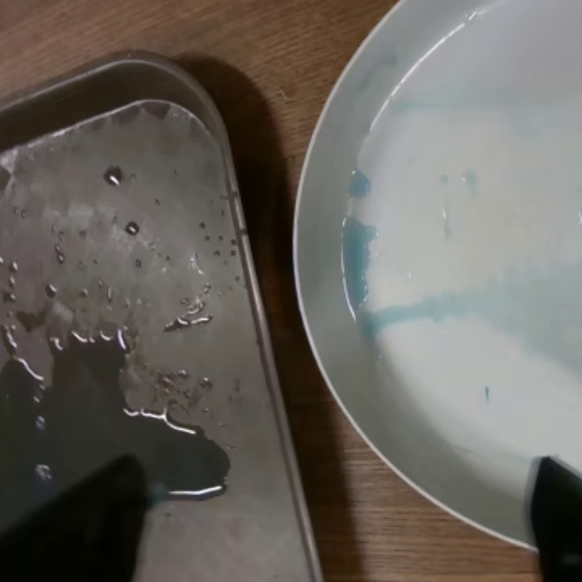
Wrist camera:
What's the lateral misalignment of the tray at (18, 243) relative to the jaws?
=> Close to 15.4 centimetres left.
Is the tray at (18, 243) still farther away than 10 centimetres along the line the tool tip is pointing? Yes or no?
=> Yes
